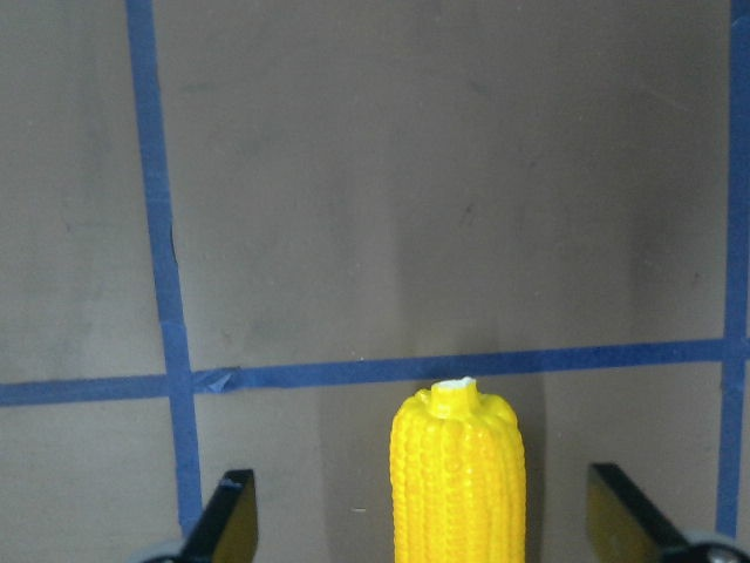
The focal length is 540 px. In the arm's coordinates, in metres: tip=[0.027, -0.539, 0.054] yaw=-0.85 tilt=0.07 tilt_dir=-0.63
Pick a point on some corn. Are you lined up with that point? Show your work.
Corn: at (457, 446)
Where the gripper would land: (404, 431)
Offset right in the picture ≈ 0.018 m
Offset up in the picture ≈ -0.002 m
Picture right, in the arm's axes = (cos(yaw), sin(yaw)) = (cos(-0.85), sin(-0.85)) = (0.660, -0.751)
Picture up, in the arm's axes = (-sin(yaw), cos(yaw)) = (0.751, 0.660)
Move = offset right × picture right + offset up × picture up = 0.018 × (0.660, -0.751) + (-0.002) × (0.751, 0.660) = (0.010, -0.015) m
Goal = tip + move = (0.027, -0.539) + (0.010, -0.015) = (0.037, -0.554) m
Distance to move = √(0.010² + (-0.015)²) = 0.018 m
Lined up (within 0.02 m)? 0.018 < 0.02, so yes
